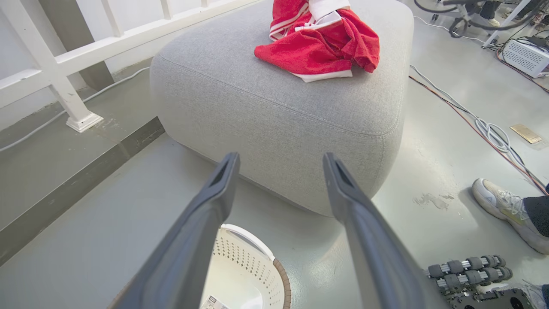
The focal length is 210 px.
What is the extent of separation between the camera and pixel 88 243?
1.503 ft

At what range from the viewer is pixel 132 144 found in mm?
609

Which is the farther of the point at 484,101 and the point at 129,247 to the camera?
the point at 484,101

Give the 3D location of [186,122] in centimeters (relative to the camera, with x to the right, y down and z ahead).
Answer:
(-19.3, -5.5, 45.6)

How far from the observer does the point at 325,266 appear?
19.53 inches

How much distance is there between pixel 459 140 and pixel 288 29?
903mm

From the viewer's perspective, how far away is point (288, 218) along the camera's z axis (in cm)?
56.4

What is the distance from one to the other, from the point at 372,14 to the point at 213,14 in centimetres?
61.6

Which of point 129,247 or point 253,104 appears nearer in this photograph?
point 253,104

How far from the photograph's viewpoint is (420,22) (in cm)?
205.7

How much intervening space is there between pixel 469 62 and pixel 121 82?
7.238 ft

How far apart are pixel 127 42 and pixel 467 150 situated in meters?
1.287

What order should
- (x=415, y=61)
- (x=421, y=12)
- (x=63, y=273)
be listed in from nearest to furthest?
(x=63, y=273)
(x=415, y=61)
(x=421, y=12)

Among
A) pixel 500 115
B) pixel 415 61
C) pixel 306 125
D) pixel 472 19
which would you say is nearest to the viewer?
pixel 306 125

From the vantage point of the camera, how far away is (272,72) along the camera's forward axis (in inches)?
14.83

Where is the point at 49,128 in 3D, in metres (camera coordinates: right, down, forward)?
(-0.650, -0.053, 0.571)

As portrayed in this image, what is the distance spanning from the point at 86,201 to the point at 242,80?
0.522 m

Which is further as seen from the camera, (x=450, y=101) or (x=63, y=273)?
(x=450, y=101)

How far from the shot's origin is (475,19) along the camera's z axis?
2.010 metres

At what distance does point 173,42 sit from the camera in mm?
441

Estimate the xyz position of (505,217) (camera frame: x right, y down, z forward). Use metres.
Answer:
(0.712, 0.218, 0.602)

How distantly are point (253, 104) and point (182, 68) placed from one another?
170 mm

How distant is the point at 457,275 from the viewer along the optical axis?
339 millimetres
